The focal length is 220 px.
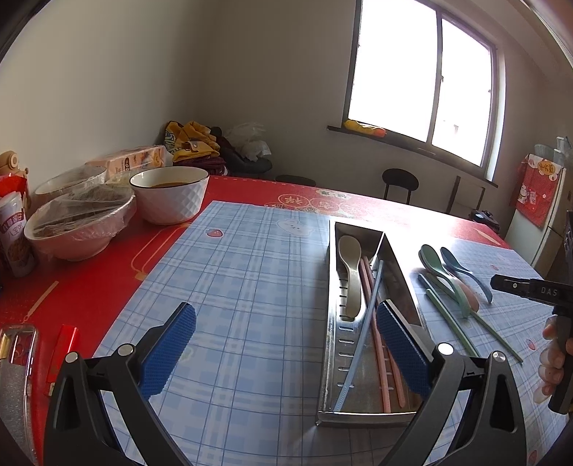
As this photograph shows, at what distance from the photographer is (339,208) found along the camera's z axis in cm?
51.4

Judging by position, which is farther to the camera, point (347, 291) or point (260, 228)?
point (260, 228)

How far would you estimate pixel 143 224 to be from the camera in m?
0.331

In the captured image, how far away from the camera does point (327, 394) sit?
0.107 meters

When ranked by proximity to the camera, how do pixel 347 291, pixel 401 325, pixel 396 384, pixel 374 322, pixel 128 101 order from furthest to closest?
pixel 128 101
pixel 347 291
pixel 374 322
pixel 396 384
pixel 401 325

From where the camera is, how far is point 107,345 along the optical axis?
0.436 feet

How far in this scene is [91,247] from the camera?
208 mm

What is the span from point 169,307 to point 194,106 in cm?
121.2

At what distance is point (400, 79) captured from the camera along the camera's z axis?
112.0 centimetres

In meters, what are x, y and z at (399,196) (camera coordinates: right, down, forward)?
(0.732, -0.243, 1.314)

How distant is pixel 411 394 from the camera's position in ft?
0.432

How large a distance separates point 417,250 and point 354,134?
104.9 centimetres

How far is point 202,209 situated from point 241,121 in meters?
0.983

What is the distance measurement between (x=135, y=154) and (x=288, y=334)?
619 mm

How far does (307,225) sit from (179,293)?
0.835ft

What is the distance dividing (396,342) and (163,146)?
78.1 cm

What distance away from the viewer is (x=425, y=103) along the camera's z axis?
1.178 meters

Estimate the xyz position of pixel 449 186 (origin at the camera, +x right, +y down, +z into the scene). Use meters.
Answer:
(1.191, -0.347, 1.302)

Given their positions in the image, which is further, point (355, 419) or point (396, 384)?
point (396, 384)

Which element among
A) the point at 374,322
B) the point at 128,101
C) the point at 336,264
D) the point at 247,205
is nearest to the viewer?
the point at 374,322

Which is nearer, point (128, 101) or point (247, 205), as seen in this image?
point (247, 205)

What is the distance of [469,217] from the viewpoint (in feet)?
3.875

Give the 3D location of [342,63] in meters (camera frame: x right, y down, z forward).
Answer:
(0.334, -1.008, 1.022)
